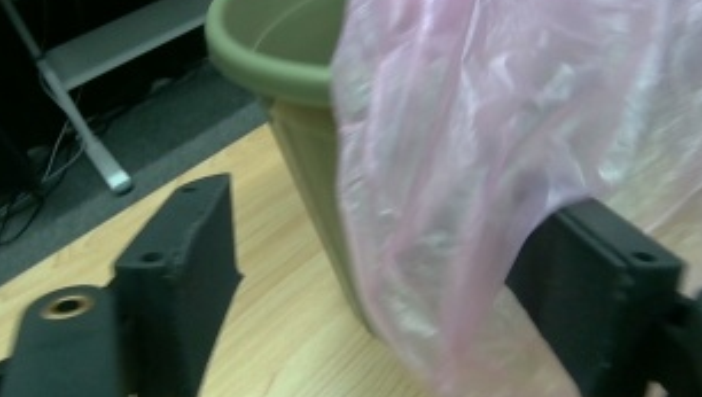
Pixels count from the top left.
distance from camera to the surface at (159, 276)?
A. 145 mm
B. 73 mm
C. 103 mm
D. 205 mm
B. 73 mm
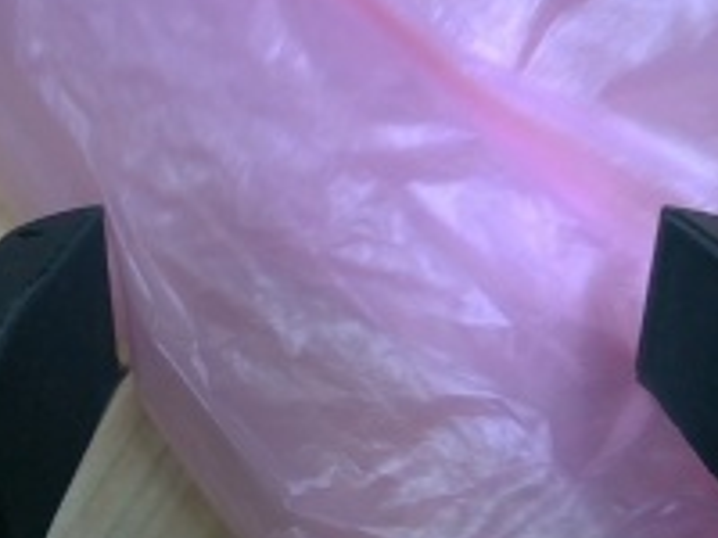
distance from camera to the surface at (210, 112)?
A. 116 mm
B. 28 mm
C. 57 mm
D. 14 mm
A. 116 mm
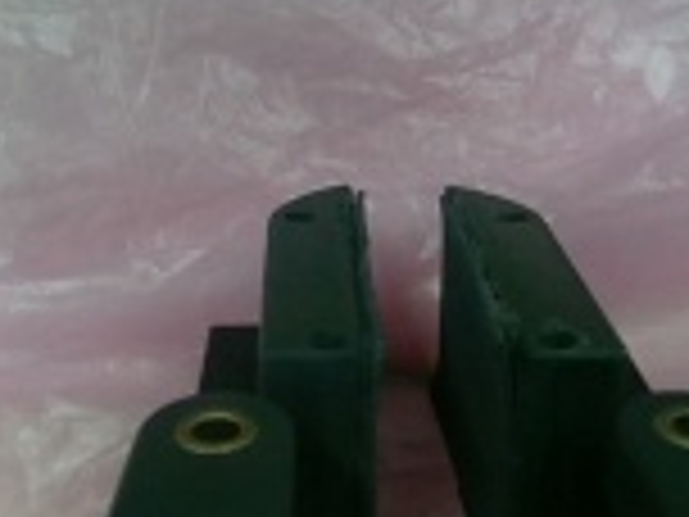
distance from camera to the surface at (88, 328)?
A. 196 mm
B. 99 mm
B. 99 mm
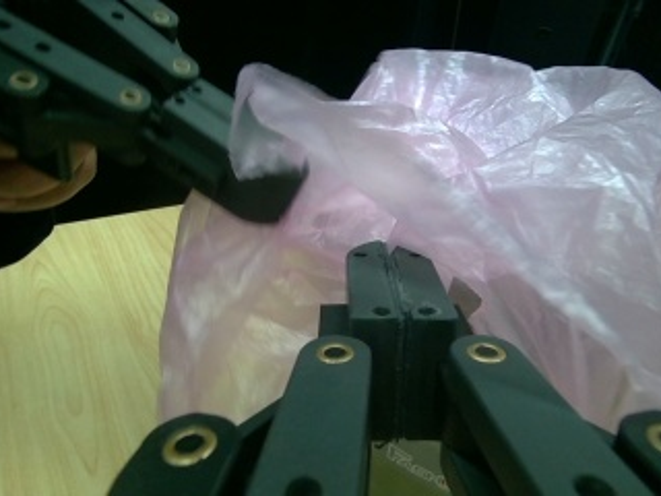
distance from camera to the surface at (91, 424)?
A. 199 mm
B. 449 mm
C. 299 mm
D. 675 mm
C. 299 mm
